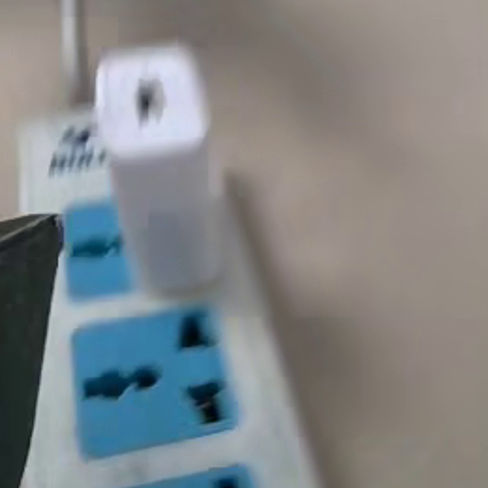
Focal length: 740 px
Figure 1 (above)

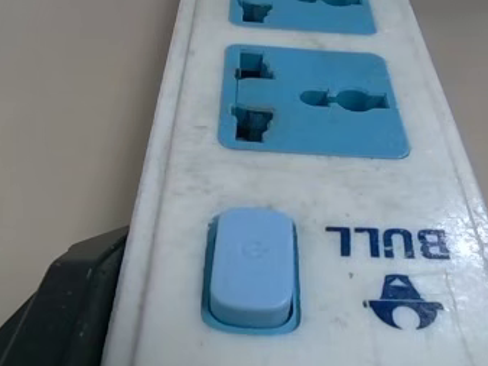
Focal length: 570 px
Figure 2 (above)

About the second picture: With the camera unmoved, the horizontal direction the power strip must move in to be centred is left.
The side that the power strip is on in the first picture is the left.
